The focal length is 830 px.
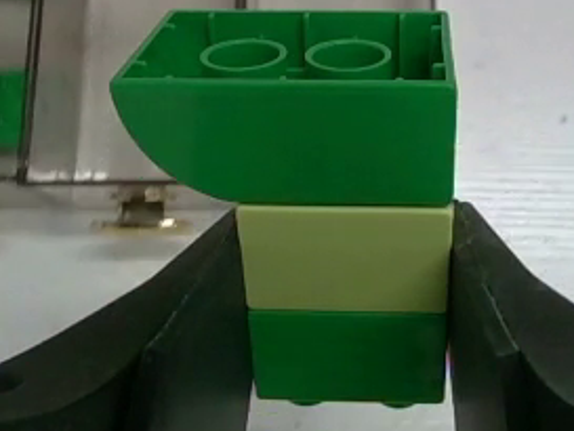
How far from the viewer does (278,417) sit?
361 millimetres

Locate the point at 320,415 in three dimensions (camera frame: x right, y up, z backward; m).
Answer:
(0.015, -0.083, -0.360)

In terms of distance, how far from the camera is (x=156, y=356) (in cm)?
8.6

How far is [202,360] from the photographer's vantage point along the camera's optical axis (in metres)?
0.101

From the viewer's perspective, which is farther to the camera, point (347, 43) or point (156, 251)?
point (156, 251)

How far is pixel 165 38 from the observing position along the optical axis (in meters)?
0.129

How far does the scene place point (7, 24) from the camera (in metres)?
0.389

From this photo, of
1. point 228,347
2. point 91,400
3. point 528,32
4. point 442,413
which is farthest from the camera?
point 528,32

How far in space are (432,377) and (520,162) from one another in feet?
0.826

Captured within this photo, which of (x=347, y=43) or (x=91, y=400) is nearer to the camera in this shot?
(x=91, y=400)

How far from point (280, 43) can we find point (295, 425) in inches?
9.93

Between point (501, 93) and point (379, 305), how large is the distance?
0.269m

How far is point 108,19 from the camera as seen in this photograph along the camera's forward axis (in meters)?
0.388

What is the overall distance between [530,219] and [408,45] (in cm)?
25.4

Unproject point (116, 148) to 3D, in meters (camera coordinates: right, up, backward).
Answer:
(-0.075, 0.031, -0.380)

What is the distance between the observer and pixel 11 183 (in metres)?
0.317

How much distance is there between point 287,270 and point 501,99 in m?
0.273

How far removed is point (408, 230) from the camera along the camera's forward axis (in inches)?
4.90

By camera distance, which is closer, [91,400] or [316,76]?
[91,400]

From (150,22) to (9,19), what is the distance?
0.064 metres

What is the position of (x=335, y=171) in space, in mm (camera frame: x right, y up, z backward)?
(7, 6, -120)

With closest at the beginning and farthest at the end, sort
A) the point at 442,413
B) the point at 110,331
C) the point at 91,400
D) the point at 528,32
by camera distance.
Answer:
1. the point at 91,400
2. the point at 110,331
3. the point at 442,413
4. the point at 528,32

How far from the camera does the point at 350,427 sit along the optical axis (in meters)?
0.359
